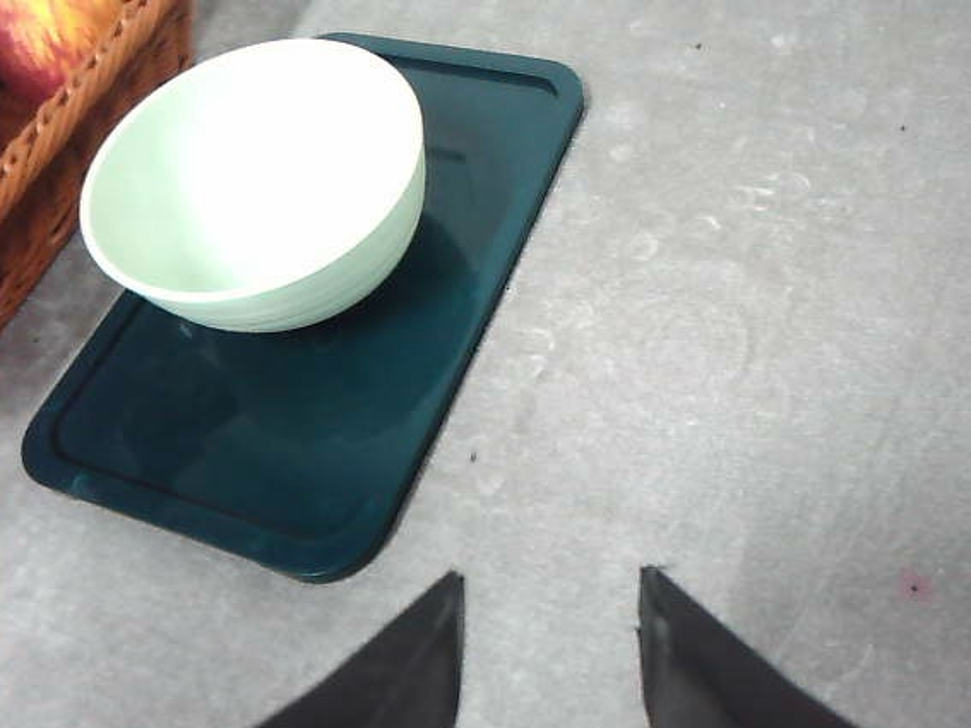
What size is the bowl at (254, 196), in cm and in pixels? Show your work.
Real size ≈ 12.9 cm
Edges: (84, 185), (423, 185)
Apparent size = 423 − 84 = 339 px
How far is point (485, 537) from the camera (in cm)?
27.8
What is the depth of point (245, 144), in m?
0.34
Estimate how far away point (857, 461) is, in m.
0.27
